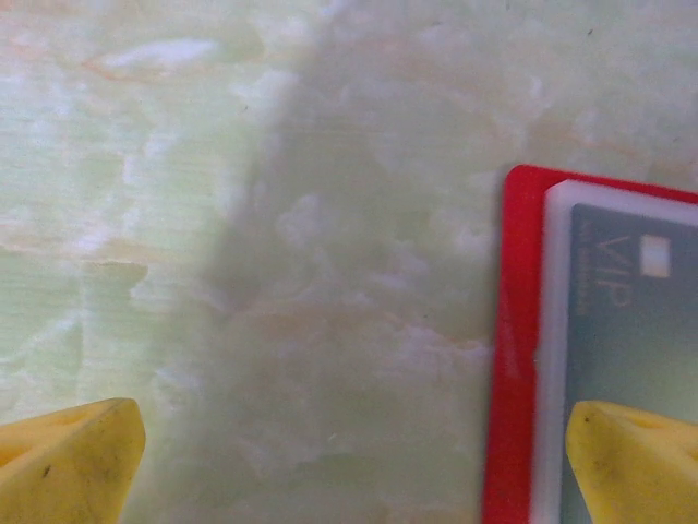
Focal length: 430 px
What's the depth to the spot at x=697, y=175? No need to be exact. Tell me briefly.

Maybe 13 centimetres.

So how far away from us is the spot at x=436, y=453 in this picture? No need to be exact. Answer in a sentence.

The depth is 11 centimetres.

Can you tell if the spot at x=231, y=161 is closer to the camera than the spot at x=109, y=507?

Nope.

